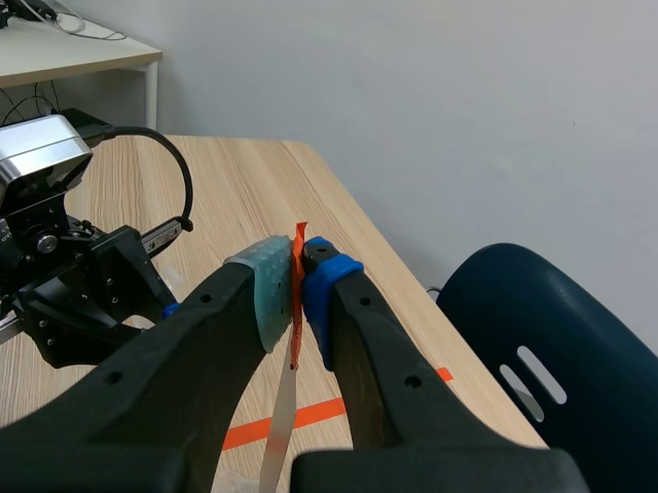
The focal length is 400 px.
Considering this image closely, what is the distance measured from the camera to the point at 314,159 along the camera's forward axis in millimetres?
947

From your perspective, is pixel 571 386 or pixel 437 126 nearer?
pixel 571 386

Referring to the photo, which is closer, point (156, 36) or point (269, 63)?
point (269, 63)

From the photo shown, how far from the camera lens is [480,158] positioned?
1.048m

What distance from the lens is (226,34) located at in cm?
115.7

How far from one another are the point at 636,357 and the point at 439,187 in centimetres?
64.7

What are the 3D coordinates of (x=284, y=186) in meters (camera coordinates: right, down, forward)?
(-0.104, -0.118, 0.821)

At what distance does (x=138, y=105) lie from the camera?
1353mm

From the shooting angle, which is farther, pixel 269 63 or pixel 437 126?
pixel 269 63

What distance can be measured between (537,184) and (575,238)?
0.581ft

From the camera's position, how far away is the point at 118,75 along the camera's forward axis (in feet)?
4.333

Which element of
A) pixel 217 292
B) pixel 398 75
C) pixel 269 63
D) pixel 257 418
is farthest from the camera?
pixel 269 63

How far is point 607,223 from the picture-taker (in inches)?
38.71

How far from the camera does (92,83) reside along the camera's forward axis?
137.7 cm

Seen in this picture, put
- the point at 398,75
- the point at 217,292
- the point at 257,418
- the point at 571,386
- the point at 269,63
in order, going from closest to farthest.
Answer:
the point at 217,292
the point at 257,418
the point at 571,386
the point at 398,75
the point at 269,63

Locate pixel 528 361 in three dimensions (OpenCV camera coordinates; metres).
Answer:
(0.352, 0.213, 0.727)

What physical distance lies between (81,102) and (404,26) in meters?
1.179

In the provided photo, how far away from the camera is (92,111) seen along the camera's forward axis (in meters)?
1.439

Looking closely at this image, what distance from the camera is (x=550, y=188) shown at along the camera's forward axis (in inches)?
39.60

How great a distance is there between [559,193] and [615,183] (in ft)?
0.386

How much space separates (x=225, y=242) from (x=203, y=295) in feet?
1.880

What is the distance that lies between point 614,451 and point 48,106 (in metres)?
1.765

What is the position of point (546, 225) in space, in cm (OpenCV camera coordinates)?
(55.6, -5.0, 105.3)
